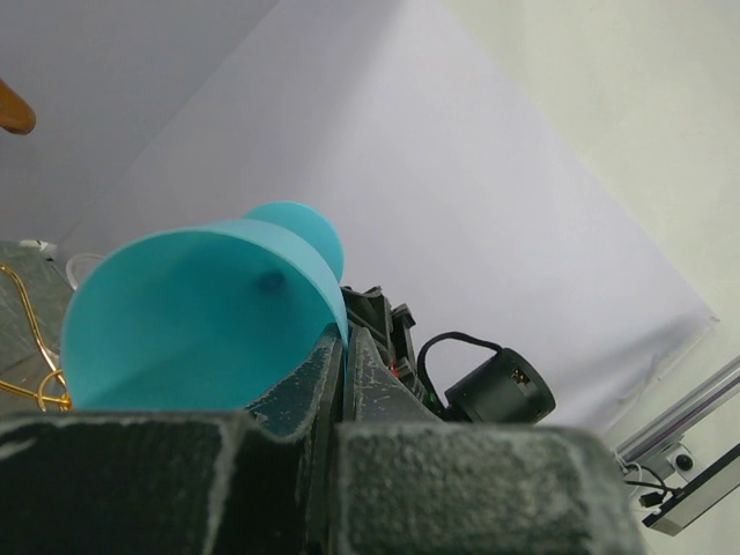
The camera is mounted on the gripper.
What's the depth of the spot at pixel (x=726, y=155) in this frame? The camera sees the spot at pixel (x=726, y=155) at a depth of 32.3 inches.
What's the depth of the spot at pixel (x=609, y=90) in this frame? The camera sees the spot at pixel (x=609, y=90) at a depth of 32.4 inches.
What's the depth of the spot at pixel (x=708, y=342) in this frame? The camera sees the spot at pixel (x=708, y=342) at a depth of 33.2 inches.
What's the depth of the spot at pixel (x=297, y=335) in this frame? The camera sees the spot at pixel (x=297, y=335) at a depth of 7.7 inches.
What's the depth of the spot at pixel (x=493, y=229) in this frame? The camera sees the spot at pixel (x=493, y=229) at a depth of 32.8 inches.
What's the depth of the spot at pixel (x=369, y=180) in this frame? The camera sees the spot at pixel (x=369, y=180) at a depth of 33.2 inches.
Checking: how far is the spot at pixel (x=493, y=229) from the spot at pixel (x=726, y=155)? Measured in 3D, the distance from the spot at pixel (x=493, y=229) to the spot at pixel (x=726, y=155) is 17.7 inches.
